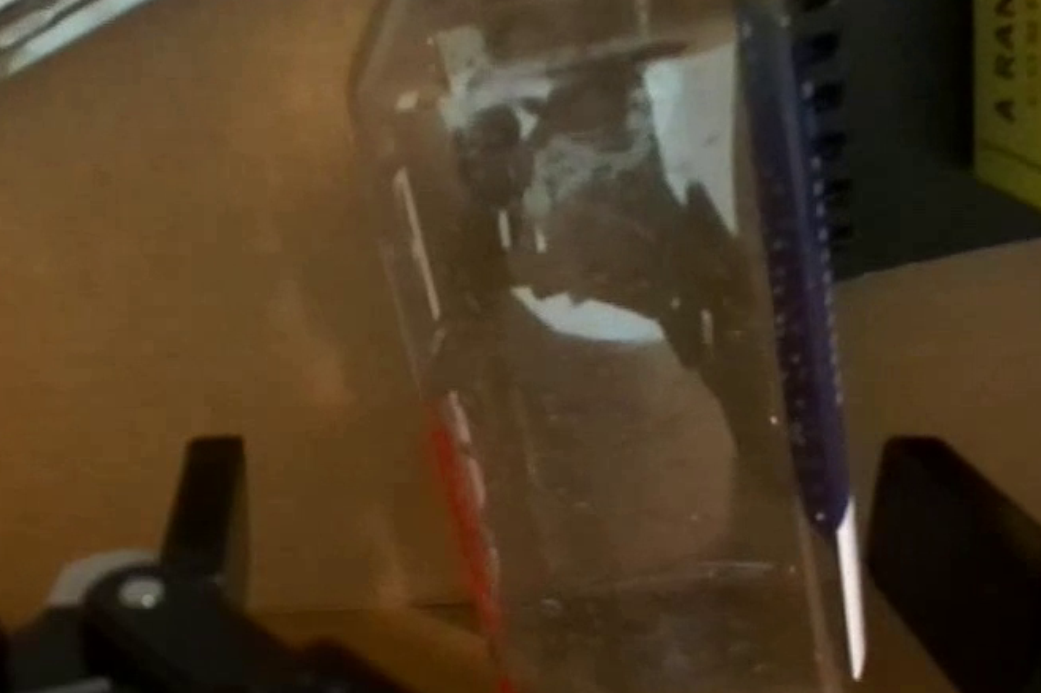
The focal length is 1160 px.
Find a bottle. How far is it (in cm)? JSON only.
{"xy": [571, 89], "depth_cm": 15.1}
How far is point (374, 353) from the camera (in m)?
0.236
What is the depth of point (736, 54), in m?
0.147
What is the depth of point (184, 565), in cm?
12.3
